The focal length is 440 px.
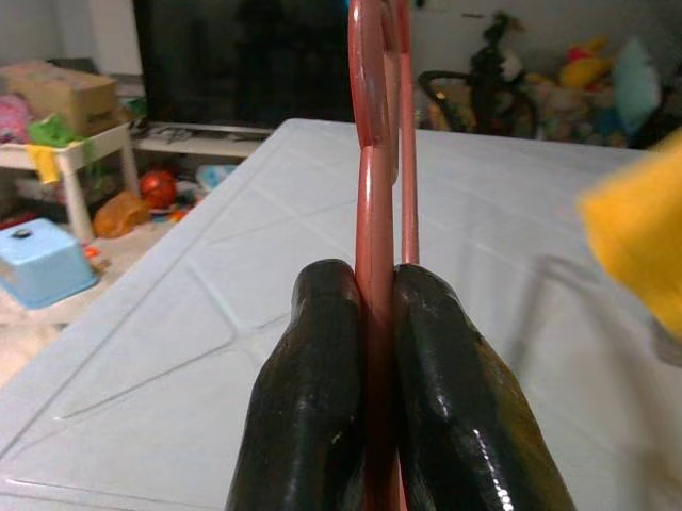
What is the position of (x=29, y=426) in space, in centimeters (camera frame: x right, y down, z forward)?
(-13.0, 7.0, 17.7)

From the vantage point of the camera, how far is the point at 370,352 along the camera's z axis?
0.081 m

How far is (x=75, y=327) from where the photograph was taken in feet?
0.764

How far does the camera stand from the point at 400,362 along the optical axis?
2.76 inches

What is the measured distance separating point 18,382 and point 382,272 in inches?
7.78

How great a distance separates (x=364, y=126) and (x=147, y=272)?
0.782 ft

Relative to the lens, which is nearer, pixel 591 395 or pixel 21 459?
pixel 21 459

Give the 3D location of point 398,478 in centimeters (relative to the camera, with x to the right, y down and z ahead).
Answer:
(0.9, 3.9, 7.5)

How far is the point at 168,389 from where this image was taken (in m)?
0.204

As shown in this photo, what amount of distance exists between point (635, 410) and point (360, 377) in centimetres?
22.1

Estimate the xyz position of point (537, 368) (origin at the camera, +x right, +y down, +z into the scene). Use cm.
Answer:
(10.6, 6.4, 24.2)

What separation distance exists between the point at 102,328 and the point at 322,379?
21.8 centimetres

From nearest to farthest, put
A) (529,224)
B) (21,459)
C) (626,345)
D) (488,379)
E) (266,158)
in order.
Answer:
(488,379)
(21,459)
(626,345)
(529,224)
(266,158)

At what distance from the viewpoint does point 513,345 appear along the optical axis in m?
0.258

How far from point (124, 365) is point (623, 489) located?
0.232 meters

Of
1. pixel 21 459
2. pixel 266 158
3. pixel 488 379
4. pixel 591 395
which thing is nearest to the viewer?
pixel 488 379

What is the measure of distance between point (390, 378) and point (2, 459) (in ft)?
0.560

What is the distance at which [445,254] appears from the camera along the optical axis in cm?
35.9

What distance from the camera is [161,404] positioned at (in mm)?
196

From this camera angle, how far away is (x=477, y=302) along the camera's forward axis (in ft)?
0.970

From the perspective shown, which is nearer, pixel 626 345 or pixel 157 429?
pixel 157 429

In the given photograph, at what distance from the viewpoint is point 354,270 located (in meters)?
0.092

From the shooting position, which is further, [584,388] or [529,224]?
[529,224]
